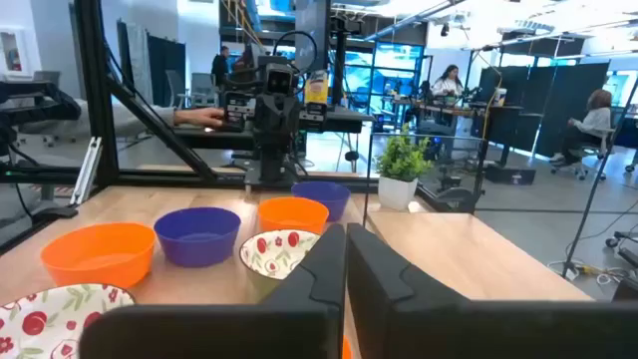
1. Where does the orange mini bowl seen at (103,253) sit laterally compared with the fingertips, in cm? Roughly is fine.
Just about 30 cm to the left.
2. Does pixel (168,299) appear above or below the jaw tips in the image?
In the image, pixel (168,299) is below the jaw tips.
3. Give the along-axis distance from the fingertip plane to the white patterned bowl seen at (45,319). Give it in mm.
The white patterned bowl seen at (45,319): 126 mm.
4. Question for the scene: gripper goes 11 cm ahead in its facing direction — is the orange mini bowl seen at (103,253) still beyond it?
yes
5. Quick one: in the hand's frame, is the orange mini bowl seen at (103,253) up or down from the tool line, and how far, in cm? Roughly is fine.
The TCP, moving up or down in the gripper's own frame to center on the orange mini bowl seen at (103,253), needs to go 19 cm down.
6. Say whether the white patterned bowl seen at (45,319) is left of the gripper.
yes
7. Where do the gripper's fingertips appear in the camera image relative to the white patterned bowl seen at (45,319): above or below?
The gripper's fingertips appear above the white patterned bowl seen at (45,319) in the camera image.
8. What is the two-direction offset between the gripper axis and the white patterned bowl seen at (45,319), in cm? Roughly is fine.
Move the gripper 25 cm to the left and 16 cm down.
